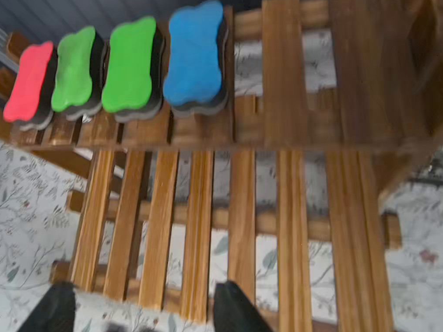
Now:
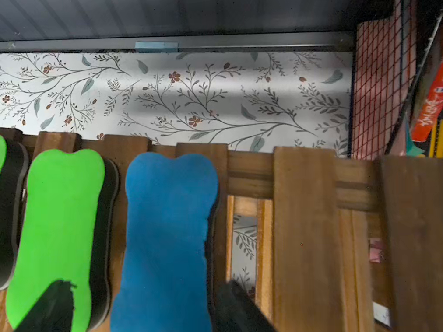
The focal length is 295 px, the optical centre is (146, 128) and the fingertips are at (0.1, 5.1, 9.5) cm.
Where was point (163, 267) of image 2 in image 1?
[192, 54]
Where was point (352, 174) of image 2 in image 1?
[312, 6]
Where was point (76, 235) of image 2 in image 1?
[141, 56]
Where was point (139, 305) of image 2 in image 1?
[179, 73]
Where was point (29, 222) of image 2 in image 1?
[112, 58]
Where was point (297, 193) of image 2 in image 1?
[277, 19]
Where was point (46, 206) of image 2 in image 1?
[122, 48]
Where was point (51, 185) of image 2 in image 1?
[124, 39]
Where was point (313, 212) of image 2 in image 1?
[286, 25]
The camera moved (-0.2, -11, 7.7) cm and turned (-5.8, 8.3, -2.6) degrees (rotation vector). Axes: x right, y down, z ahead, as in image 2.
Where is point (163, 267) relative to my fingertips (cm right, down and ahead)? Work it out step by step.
Same point in image 1: (192, 54)
Lens distortion: small, but non-square pixels can throw off triangulation
Estimated depth ≈ 10.9 cm
Right of the camera ≈ 0.6 cm
Down from the camera ≈ 4.8 cm
Offset = (right, down, depth) - fingertips = (0.6, 4.8, 10.9) - (0.1, 5.1, 9.5) = (0.5, -0.3, 1.4) cm
Between the fingers? maybe
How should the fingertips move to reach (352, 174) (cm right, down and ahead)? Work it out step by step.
Same point in image 1: (312, 6)
Lens distortion: small, but non-square pixels can throw off triangulation
Estimated depth ≈ 12.7 cm
Right of the camera = (x - centre x) × depth / focal length = (352 - 146) × 12.7 / 295 = 8.9 cm
Down from the camera = (y - centre y) × depth / focal length = (174 - 128) × 12.7 / 295 = 2.0 cm
Offset = (right, down, depth) - fingertips = (8.9, 2.0, 12.7) - (0.1, 5.1, 9.5) = (8.8, -3.1, 3.2) cm
Between the fingers? no
